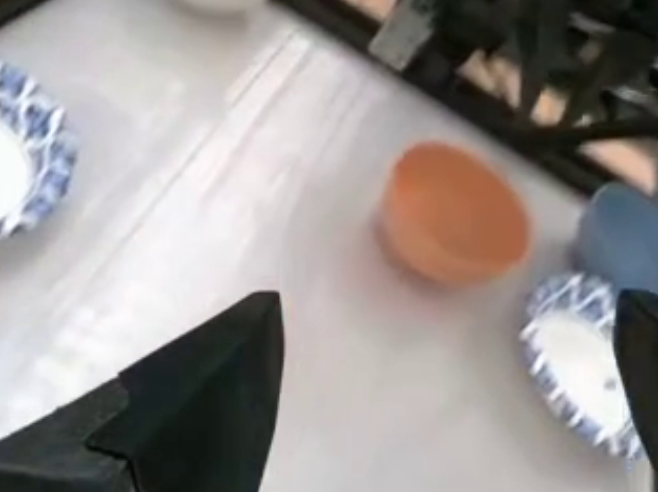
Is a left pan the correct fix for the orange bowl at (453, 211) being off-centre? no
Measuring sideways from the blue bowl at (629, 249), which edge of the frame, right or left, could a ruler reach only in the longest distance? left
